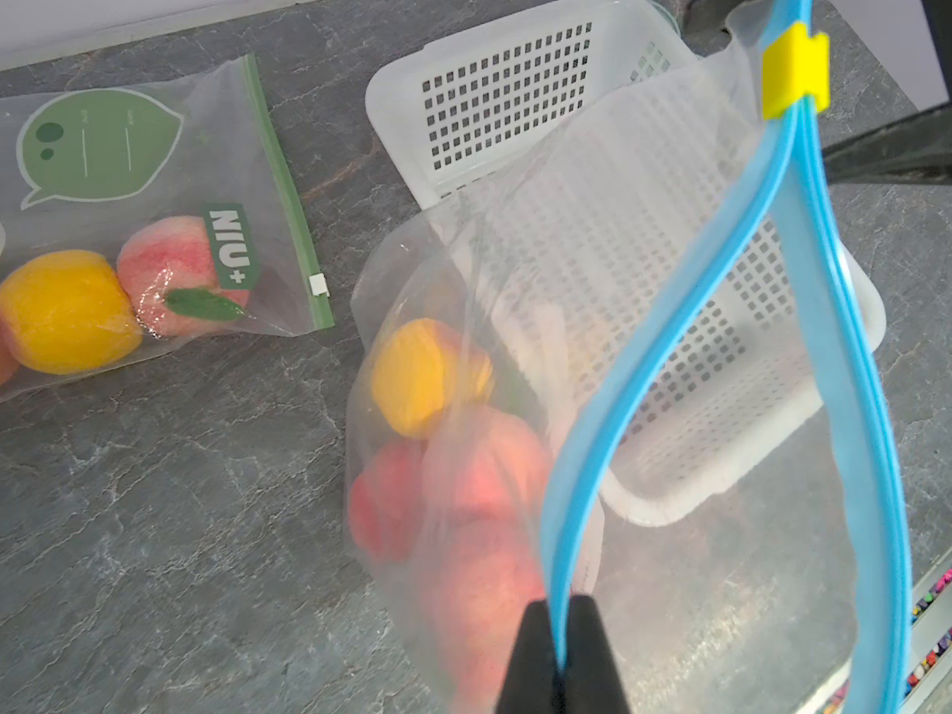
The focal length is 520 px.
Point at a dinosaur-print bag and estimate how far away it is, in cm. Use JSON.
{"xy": [25, 240], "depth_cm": 32.6}
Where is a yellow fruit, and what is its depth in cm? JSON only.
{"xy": [62, 305], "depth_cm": 31.2}
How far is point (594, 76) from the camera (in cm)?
48.7
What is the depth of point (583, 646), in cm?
8.0
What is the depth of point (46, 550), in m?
0.325
